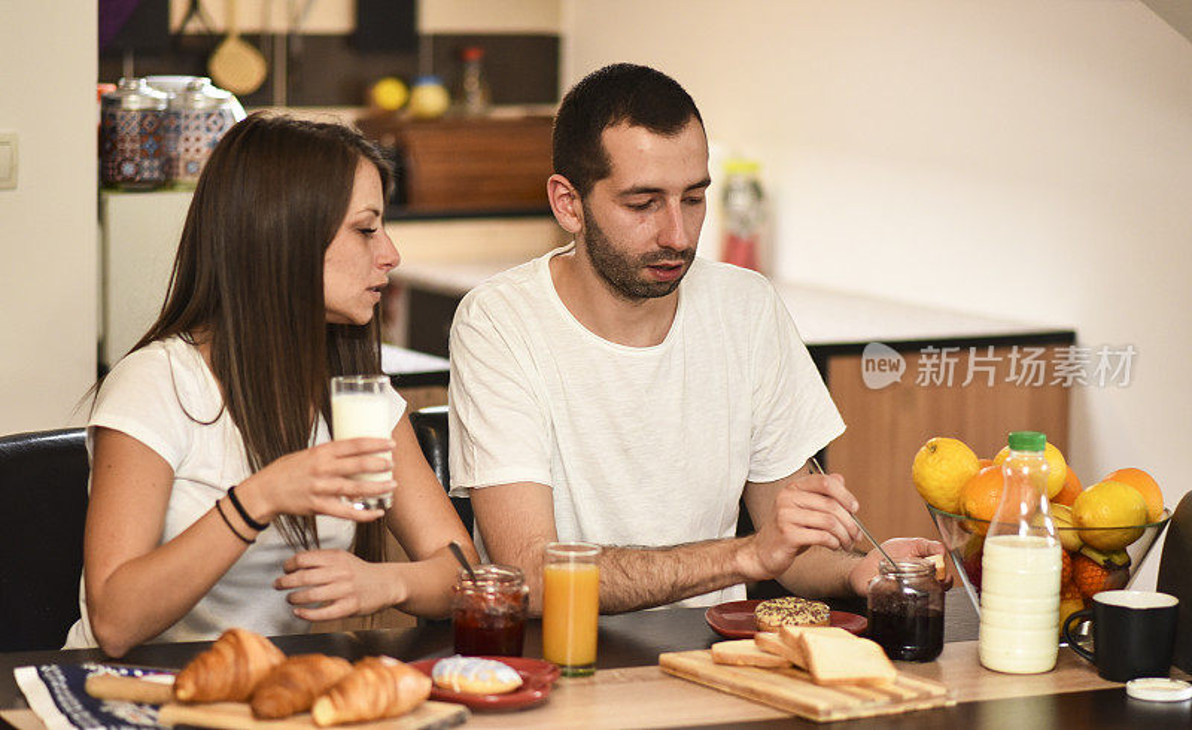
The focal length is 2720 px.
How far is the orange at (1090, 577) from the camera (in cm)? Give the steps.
Edges: (1085, 554), (1085, 601)
True size ≈ 4.7 cm
Size in pixels = 601 - 554 = 47 px
Distance from the camera = focal length * true size / size in pixels = 2720 * 4.7 / 47 = 272.0 cm
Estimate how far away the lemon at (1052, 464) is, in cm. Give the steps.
Edges: (999, 450), (1063, 490)
True size ≈ 7.6 cm
Size in pixels = sqrt((1063 - 999)^2 + (490 - 450)^2) = 75 px
Distance from the camera = focal length * true size / size in pixels = 2720 * 7.6 / 75 = 275.6 cm
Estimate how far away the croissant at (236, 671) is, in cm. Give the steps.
Edges: (188, 704), (259, 634)
True size ≈ 8.9 cm
Size in pixels = sqrt((259 - 188)^2 + (704 - 634)^2) = 100 px
Distance from the camera = focal length * true size / size in pixels = 2720 * 8.9 / 100 = 242.1 cm
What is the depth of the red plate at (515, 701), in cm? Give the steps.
Edges: (416, 668), (557, 668)
True size ≈ 12.8 cm
Size in pixels = 557 - 416 = 141 px
Distance from the camera = focal length * true size / size in pixels = 2720 * 12.8 / 141 = 246.9 cm
